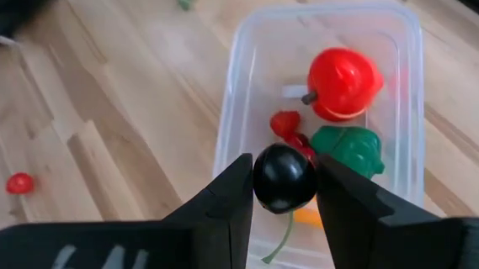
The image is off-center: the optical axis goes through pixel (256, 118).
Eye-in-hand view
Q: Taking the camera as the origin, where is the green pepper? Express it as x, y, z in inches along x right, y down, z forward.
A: (2.5, 0.9, 7.8)
